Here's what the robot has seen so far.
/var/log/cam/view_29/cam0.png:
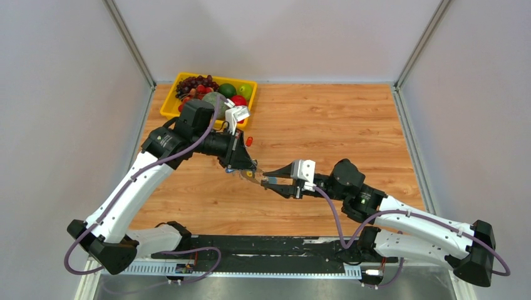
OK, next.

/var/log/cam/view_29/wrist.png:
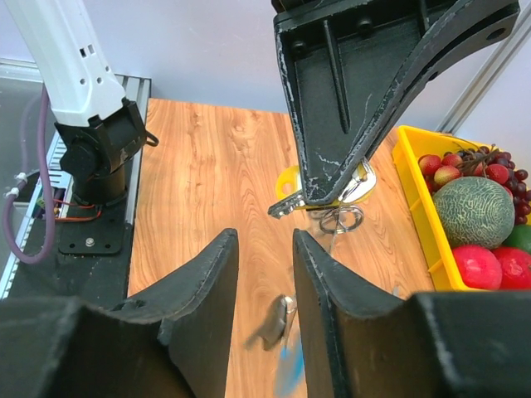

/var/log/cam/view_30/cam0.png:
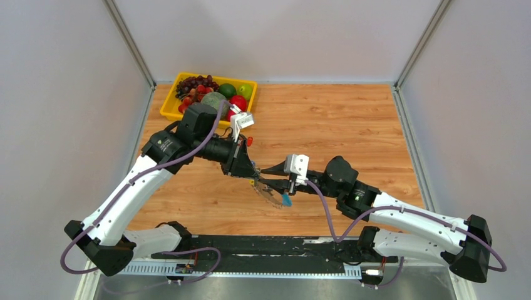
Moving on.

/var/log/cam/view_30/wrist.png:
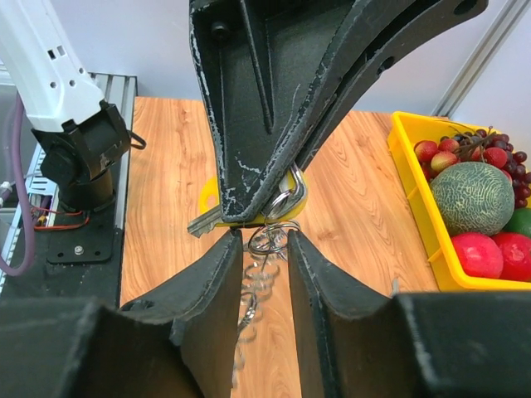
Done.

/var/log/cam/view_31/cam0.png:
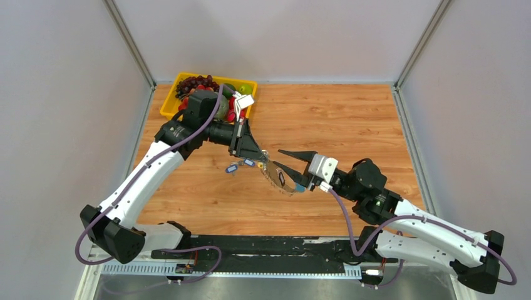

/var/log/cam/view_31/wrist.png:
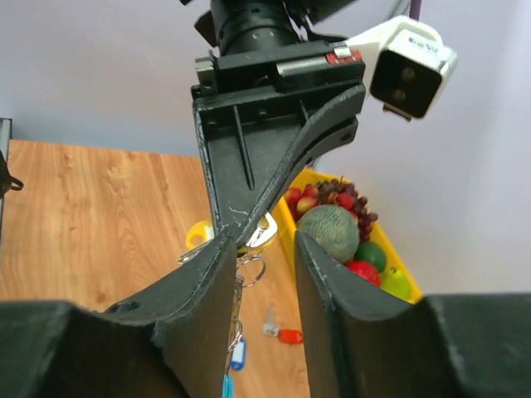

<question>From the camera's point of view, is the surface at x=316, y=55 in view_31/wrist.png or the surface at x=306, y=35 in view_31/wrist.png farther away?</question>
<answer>the surface at x=306, y=35 in view_31/wrist.png</answer>
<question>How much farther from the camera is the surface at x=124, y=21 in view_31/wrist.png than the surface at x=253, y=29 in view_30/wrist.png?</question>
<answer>50.2 centimeters</answer>
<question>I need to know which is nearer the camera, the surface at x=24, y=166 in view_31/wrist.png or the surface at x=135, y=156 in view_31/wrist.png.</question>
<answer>the surface at x=24, y=166 in view_31/wrist.png</answer>
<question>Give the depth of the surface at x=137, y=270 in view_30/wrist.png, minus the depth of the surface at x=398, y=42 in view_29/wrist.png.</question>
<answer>28.8 centimeters</answer>
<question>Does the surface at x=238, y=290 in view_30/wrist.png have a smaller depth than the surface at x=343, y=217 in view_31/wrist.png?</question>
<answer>yes</answer>
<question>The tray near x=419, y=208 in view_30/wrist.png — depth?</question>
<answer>approx. 57.6 centimeters</answer>
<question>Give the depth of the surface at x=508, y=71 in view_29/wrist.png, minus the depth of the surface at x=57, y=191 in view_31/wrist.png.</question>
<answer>16.9 centimeters</answer>
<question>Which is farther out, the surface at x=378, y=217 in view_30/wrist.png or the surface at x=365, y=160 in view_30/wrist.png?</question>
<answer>the surface at x=365, y=160 in view_30/wrist.png</answer>
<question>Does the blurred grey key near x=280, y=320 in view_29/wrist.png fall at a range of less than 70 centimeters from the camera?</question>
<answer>yes</answer>
